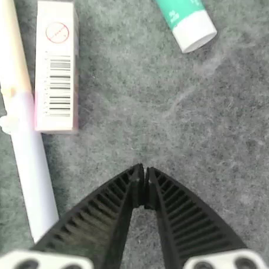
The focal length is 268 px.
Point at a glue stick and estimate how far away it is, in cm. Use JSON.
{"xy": [184, 13], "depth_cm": 14.6}
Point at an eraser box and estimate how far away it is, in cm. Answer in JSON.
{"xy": [57, 65], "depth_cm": 13.8}
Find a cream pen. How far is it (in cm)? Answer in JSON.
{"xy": [19, 113], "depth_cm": 13.3}
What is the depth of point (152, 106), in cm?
15.7
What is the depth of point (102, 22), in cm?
15.6
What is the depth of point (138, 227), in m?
0.15
